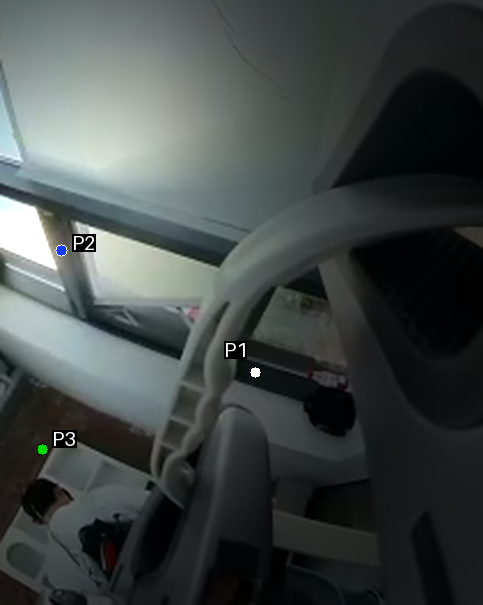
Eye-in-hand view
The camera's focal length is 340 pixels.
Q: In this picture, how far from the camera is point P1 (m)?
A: 1.84
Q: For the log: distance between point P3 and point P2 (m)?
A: 1.81
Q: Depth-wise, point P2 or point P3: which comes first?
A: point P2
